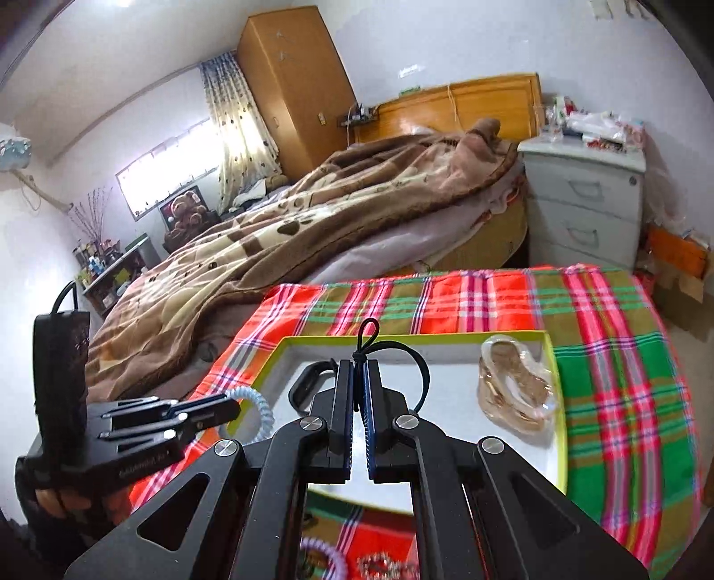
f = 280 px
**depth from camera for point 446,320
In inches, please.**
11.2 inches

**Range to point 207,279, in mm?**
775 millimeters

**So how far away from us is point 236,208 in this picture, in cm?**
210.3 centimeters

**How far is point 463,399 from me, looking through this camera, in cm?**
20.9 centimeters

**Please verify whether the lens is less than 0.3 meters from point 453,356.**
yes

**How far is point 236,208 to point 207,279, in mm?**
1606 millimeters

